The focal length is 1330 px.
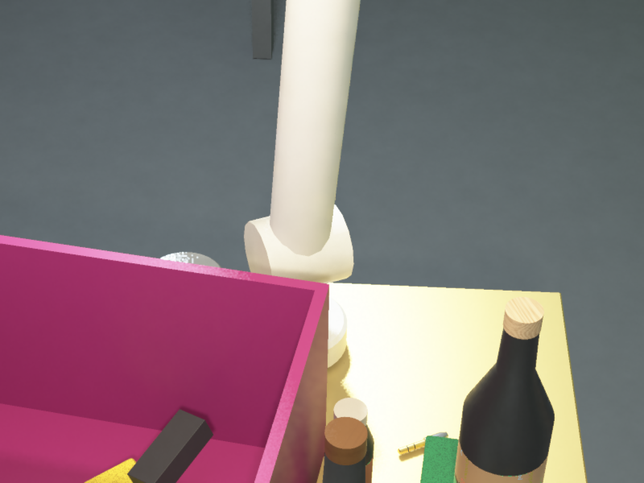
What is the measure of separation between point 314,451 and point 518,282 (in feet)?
4.527

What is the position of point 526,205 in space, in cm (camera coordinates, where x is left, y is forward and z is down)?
(-42.0, 273.1, -7.4)

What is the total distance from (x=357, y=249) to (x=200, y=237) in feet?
1.026

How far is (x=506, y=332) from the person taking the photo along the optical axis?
1.029 m

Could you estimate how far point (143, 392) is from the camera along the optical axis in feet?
4.231

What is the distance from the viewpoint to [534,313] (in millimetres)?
1022

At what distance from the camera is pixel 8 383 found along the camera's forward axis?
4.339ft

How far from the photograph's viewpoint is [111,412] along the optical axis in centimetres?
131.8

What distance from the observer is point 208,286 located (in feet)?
3.882

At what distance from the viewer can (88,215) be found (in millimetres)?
2682

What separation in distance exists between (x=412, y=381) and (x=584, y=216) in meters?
1.409

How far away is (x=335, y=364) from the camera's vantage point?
1.400m

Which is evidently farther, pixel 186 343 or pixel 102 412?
pixel 102 412

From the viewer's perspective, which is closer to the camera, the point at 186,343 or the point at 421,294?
the point at 186,343

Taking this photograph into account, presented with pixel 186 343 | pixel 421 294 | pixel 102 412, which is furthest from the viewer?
pixel 421 294

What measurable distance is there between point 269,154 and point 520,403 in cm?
184.2

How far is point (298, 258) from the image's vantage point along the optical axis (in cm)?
130.0

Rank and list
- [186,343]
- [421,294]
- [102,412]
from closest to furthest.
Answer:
[186,343] < [102,412] < [421,294]

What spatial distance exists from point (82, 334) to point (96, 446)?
123 mm

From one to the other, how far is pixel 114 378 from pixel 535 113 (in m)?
1.888

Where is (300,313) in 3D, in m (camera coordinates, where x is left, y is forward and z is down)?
(0.019, 1.181, 0.064)

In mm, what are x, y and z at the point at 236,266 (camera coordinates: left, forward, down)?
(166, 2567, 49)
